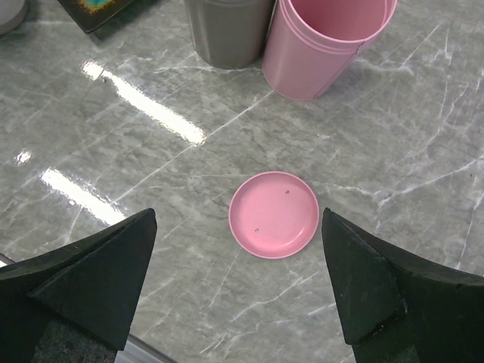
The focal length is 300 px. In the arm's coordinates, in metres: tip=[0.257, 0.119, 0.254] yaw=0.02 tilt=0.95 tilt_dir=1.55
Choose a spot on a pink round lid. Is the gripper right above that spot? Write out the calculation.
Pink round lid: pixel (274, 208)
Spot straight below the gripper: (234, 208)
Gap right in the image ≈ 0.052 m
Gap up in the image ≈ -0.001 m
Image right, in the arm's axes = (cos(yaw), sin(yaw)) = (cos(0.02), sin(0.02)) = (1.000, 0.020)
Image up, in the arm's axes = (-sin(yaw), cos(yaw)) = (-0.020, 1.000)
Move = gap right × image right + gap up × image up = 0.052 × (1.000, 0.020) + (-0.001) × (-0.020, 1.000) = (0.052, 0.000) m
Goal = tip + move = (0.257, 0.119) + (0.052, 0.000) = (0.309, 0.119) m
Length of the move = √(0.052² + 0.000²) = 0.052 m
Lined up (within 0.02 m)? 0.052 ≥ 0.02, so no
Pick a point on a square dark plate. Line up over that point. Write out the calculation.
Square dark plate: pixel (89, 18)
Spot straight below the gripper: (234, 208)
Gap right in the image ≈ -0.187 m
Gap up in the image ≈ 0.242 m
Image right, in the arm's axes = (cos(yaw), sin(yaw)) = (cos(0.02), sin(0.02)) = (1.000, 0.020)
Image up, in the arm's axes = (-sin(yaw), cos(yaw)) = (-0.020, 1.000)
Move = gap right × image right + gap up × image up = -0.187 × (1.000, 0.020) + 0.242 × (-0.020, 1.000) = (-0.192, 0.238) m
Goal = tip + move = (0.257, 0.119) + (-0.192, 0.238) = (0.065, 0.357) m
Length of the move = √((-0.192)² + 0.238²) = 0.306 m
Lined up before the move (within 0.02 m)? 0.306 ≥ 0.02, so no
